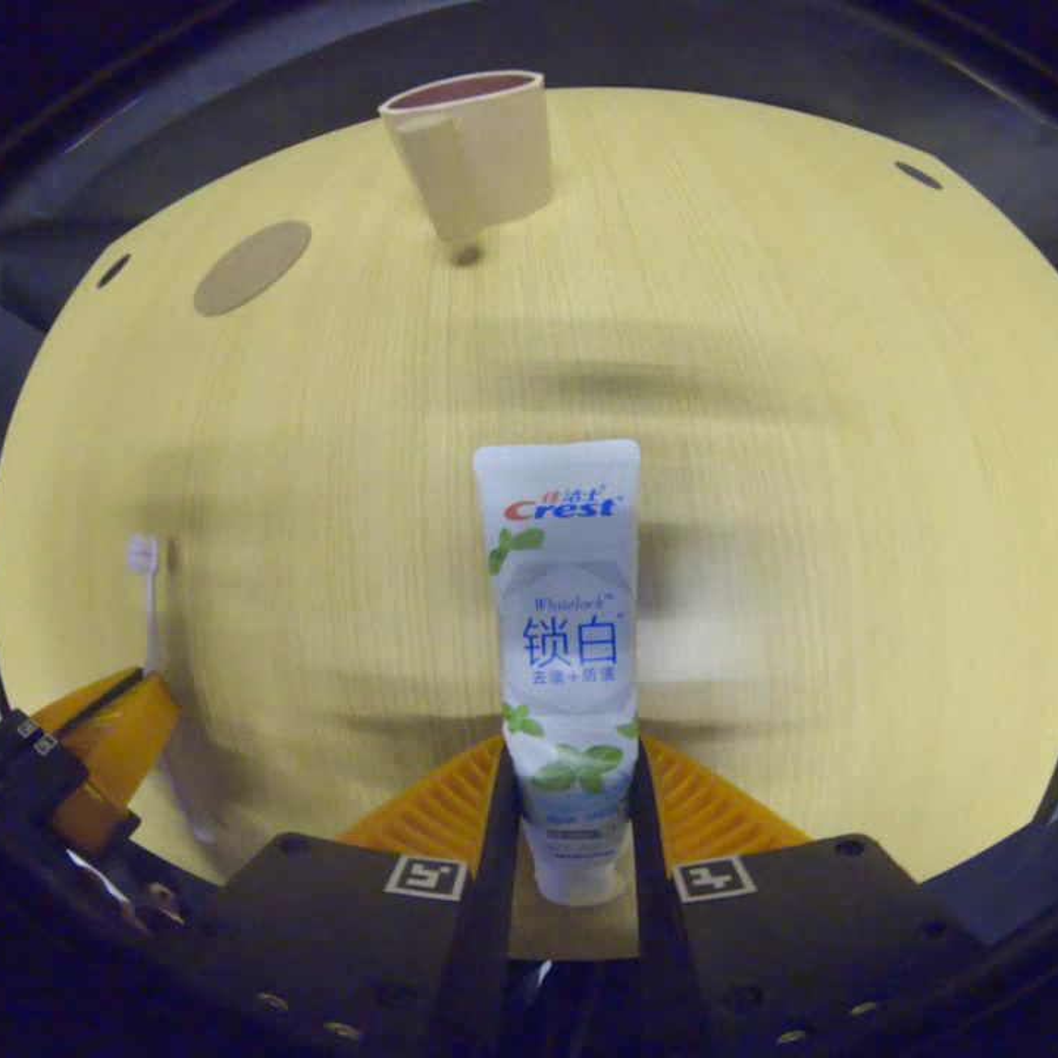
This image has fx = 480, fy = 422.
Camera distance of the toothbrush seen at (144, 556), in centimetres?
Approx. 15.6 centimetres
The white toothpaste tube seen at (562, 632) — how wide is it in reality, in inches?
Approx. 1.3 inches
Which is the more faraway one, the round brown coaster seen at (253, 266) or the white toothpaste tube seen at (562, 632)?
The round brown coaster
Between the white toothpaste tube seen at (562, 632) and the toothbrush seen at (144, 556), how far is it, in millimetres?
Approx. 194 millimetres
